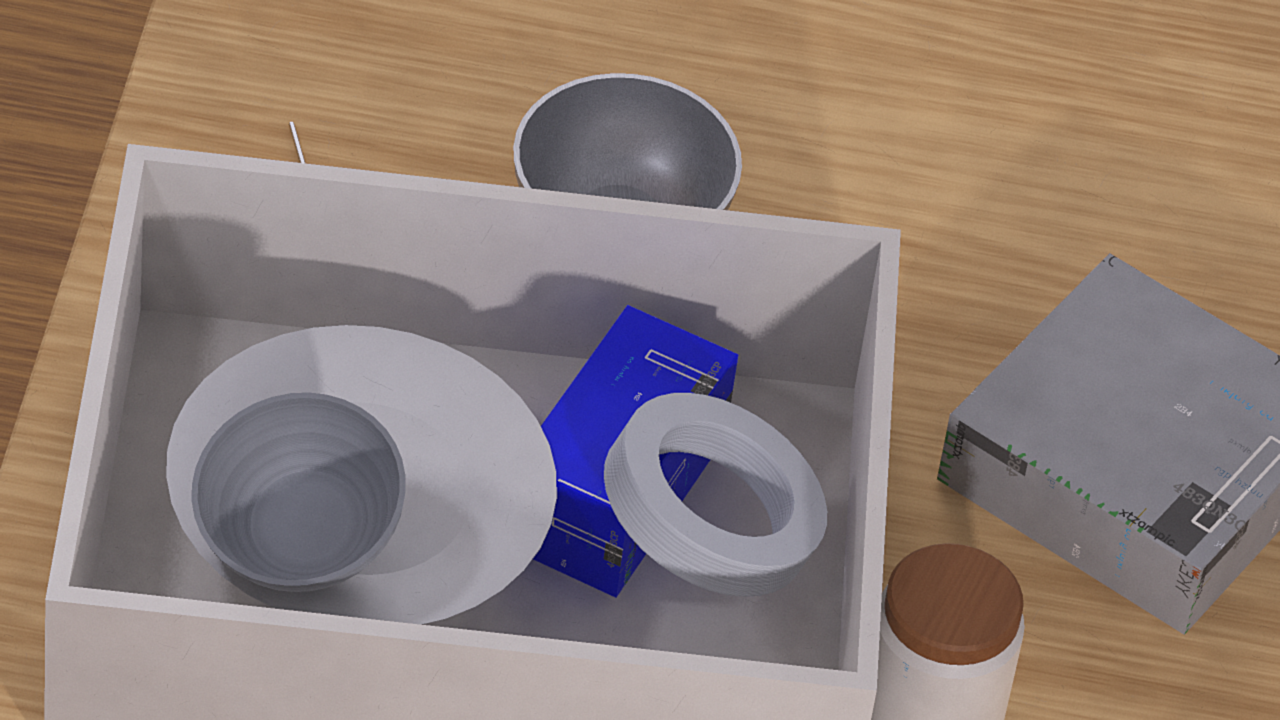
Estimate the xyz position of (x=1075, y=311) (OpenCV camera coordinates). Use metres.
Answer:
(0.229, -0.026, 2.864)

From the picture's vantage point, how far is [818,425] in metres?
2.865

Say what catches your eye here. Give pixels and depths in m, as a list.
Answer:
- bowl (299, 491): 2.697 m

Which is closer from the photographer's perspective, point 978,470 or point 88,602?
point 88,602

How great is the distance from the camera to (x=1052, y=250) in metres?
2.965

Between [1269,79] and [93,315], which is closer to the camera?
[93,315]

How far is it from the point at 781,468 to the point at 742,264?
0.131 m

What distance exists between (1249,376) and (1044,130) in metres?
0.244

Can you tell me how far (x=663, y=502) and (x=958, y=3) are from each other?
515mm

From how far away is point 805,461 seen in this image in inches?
108.34

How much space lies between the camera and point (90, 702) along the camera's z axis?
265.6 cm

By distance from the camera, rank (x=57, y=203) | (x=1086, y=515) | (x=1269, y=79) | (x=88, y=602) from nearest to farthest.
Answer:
(x=88, y=602), (x=1086, y=515), (x=1269, y=79), (x=57, y=203)

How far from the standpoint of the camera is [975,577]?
268.8cm

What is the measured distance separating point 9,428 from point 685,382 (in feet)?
3.438

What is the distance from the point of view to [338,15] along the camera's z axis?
3.034 m

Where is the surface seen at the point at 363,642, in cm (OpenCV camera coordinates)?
(-13.2, 13.5, 260.5)

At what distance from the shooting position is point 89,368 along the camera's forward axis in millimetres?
2694

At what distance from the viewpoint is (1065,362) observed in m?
2.840
